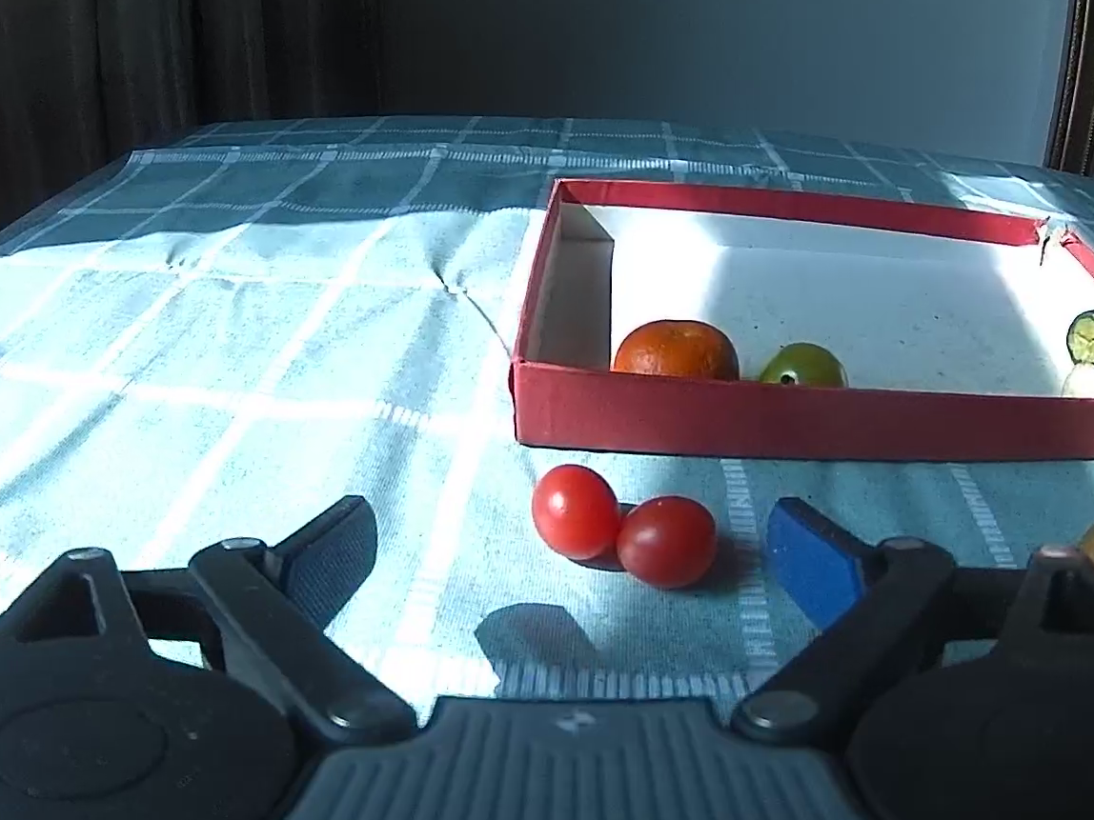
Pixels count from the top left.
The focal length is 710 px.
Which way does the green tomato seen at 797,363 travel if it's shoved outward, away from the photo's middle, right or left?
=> Right.
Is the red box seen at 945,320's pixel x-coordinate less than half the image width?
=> No.
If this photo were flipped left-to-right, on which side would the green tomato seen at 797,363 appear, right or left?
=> Left.
